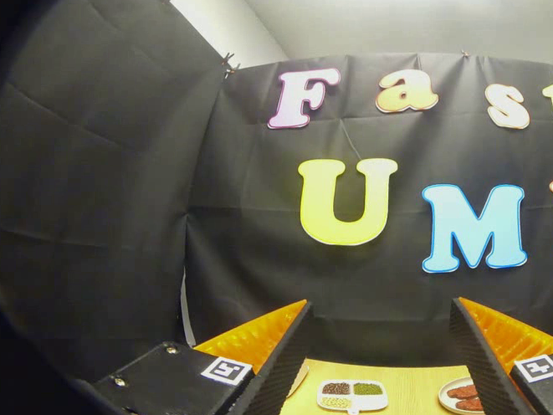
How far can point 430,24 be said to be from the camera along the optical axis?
1446mm

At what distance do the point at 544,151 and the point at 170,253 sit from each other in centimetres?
136.5

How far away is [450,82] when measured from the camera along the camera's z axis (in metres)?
0.780

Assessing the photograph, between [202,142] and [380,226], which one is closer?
[380,226]

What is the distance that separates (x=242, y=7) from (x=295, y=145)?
1.886m

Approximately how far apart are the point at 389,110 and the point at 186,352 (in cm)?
96.6

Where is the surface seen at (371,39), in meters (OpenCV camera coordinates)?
(0.657, -1.664, 1.850)

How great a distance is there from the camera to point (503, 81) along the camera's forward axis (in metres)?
0.696

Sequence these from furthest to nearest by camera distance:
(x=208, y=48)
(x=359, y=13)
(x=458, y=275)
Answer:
1. (x=359, y=13)
2. (x=208, y=48)
3. (x=458, y=275)

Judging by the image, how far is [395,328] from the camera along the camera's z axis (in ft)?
2.133

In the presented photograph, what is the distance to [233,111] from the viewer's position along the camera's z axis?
1.092 metres

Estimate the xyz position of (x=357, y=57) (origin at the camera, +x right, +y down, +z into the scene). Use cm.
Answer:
(28.8, -74.2, 98.1)

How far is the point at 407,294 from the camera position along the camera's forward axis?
66.3 cm

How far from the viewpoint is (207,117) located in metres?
1.121

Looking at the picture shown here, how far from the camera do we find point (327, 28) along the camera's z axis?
1894 mm

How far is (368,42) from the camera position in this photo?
1887mm

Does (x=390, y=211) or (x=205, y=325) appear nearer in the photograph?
(x=390, y=211)

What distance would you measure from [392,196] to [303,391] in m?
0.669

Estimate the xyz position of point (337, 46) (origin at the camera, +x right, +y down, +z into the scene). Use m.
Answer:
(0.406, -1.667, 2.055)

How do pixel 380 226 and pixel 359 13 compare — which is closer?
pixel 380 226

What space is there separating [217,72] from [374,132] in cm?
84.5

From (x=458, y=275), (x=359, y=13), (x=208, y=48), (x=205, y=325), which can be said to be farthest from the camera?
(x=359, y=13)

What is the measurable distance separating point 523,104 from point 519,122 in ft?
0.397
